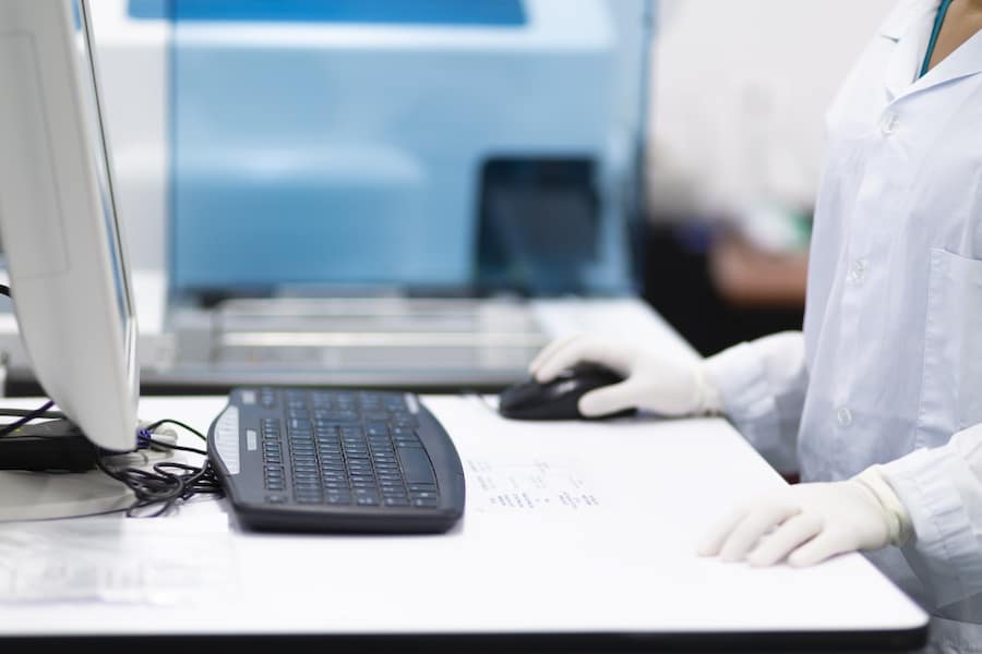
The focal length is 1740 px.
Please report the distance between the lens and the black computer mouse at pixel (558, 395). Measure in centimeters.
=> 162.5 cm.
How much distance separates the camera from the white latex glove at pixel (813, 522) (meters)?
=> 1.320 m.
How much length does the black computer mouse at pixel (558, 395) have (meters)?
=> 0.120 m.
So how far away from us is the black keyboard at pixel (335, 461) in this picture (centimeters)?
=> 141.3 cm.
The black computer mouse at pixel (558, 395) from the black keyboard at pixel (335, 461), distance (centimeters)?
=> 28.8 cm.
